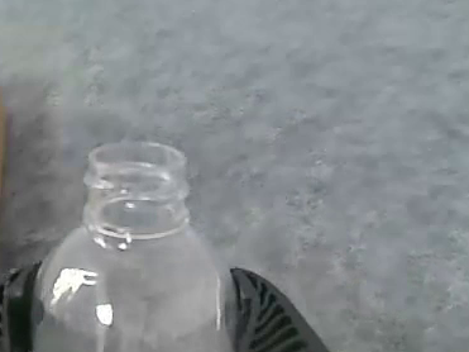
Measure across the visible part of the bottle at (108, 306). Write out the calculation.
Real size ≈ 4.0 cm
Endpoints: (36, 305), (233, 309)
Apparent size = √((233 − 36)² + (309 − 305)²) = 197 px
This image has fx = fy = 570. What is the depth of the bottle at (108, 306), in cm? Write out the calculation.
Distance = focal length × real size ÷ apparent size = 570 × 4.0 ÷ 197 = 11.6 cm
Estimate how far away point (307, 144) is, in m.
0.29
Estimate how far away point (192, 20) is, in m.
0.40
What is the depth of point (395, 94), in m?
0.31
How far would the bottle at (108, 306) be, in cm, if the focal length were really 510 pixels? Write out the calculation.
Distance = focal length × real size ÷ apparent size = 510 × 4.0 ÷ 197 = 10.4 cm
